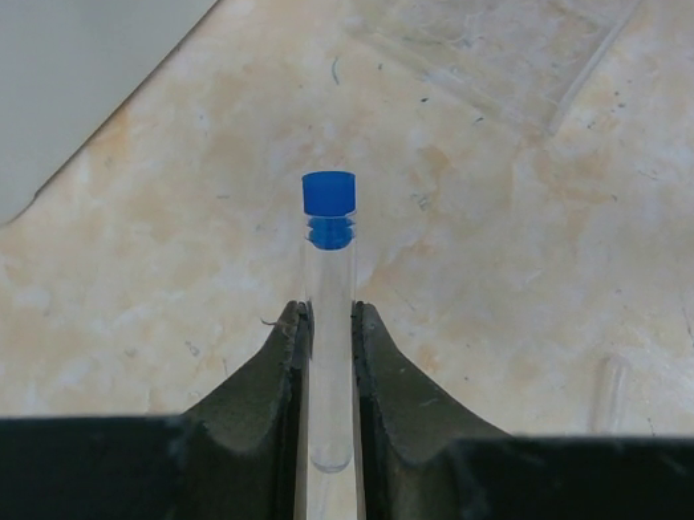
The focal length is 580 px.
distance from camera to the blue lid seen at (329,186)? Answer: 13.3 cm
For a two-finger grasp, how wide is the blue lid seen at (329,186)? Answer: 1.2 cm
